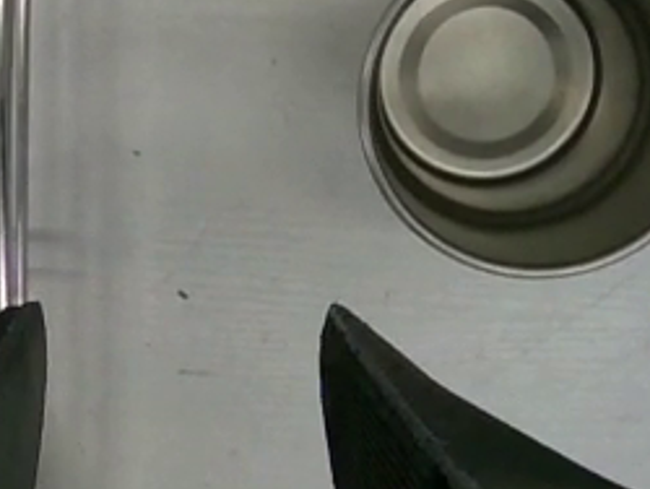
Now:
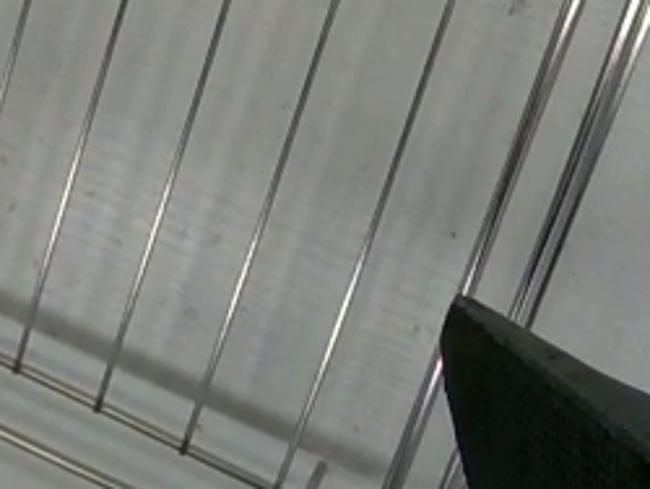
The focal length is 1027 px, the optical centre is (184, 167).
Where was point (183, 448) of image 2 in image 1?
out of view
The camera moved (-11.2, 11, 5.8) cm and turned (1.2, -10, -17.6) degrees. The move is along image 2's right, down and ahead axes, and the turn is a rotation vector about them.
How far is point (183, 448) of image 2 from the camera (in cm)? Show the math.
In image 1: out of view, so can't triangulate
Depth ≈ 32.7 cm
